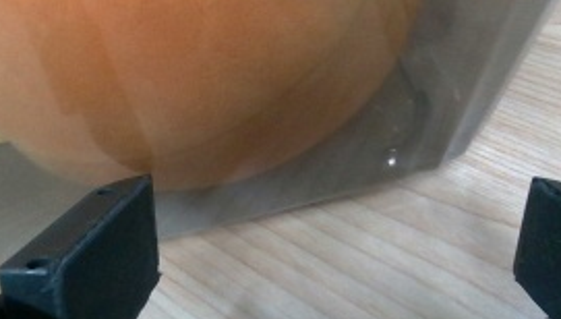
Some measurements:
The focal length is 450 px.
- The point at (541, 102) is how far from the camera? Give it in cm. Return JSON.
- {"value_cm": 14.9}
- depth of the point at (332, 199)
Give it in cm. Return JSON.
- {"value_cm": 13.9}
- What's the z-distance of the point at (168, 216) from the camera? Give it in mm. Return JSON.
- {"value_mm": 134}
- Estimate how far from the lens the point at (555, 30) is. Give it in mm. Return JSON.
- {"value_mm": 166}
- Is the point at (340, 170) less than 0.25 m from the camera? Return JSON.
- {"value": true}
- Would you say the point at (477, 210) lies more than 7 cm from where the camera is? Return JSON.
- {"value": true}
